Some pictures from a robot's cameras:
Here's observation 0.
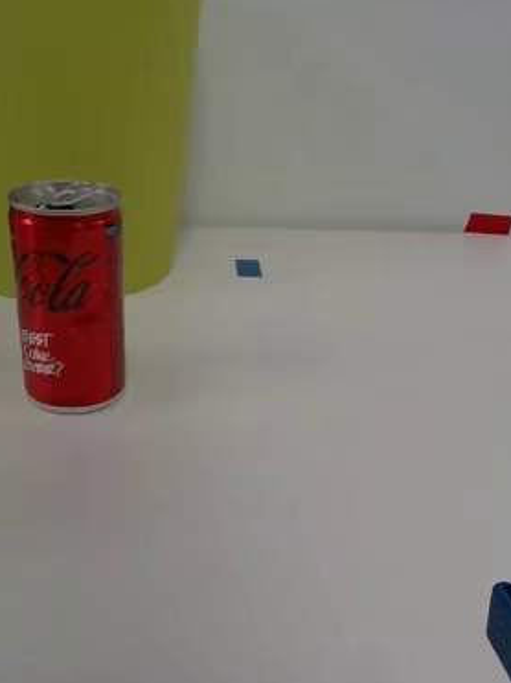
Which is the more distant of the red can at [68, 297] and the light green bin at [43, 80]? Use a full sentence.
Depth comparison of the red can at [68, 297] and the light green bin at [43, 80]: the farther is the light green bin.
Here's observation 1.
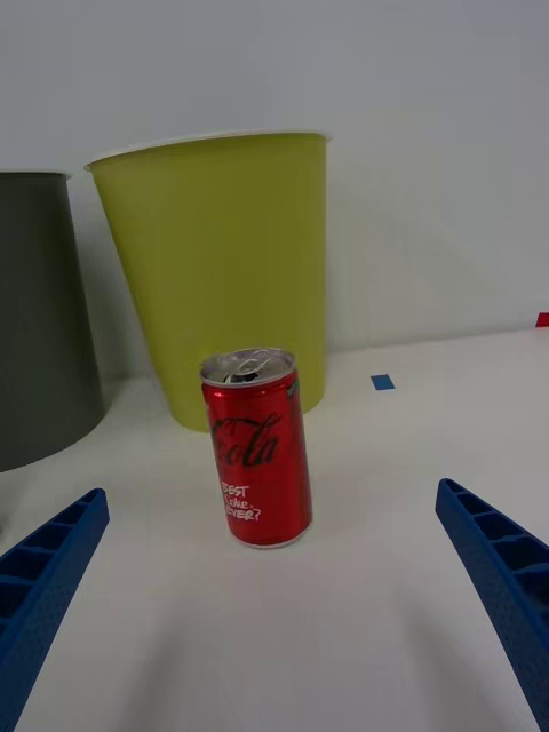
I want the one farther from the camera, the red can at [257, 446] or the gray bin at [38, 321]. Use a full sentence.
Of the red can at [257, 446] and the gray bin at [38, 321], the more distant from the viewpoint is the gray bin.
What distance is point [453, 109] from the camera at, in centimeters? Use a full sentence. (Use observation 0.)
Judging by eye, point [453, 109] is 64.3 centimetres from the camera.
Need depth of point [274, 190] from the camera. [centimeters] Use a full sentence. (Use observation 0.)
Point [274, 190] lies at roughly 65.7 centimetres from the camera.
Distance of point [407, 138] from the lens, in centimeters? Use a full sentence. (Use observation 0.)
Seen from the camera, point [407, 138] lies at a depth of 65.0 centimetres.
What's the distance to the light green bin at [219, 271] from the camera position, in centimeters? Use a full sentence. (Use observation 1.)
The camera's distance to the light green bin at [219, 271] comes out to 33.1 centimetres.
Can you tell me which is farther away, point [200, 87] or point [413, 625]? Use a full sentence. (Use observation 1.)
Checking point [200, 87] against point [413, 625], the farther from the camera turns out to be point [200, 87].
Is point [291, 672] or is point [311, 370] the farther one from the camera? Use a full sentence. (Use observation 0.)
Comparing point [311, 370] and point [291, 672], the more distant object is point [311, 370].
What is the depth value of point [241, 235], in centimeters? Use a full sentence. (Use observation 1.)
The scene depth at point [241, 235] is 32.1 centimetres.
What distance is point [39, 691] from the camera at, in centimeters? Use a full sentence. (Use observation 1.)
From the lens, point [39, 691] is about 19.3 centimetres away.
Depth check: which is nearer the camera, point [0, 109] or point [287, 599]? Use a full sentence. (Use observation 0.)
Between point [0, 109] and point [287, 599], the one more in the foreground is point [287, 599].
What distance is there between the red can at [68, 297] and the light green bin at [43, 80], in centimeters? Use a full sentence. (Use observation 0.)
A straight line from the red can at [68, 297] to the light green bin at [43, 80] would be 15.8 centimetres long.
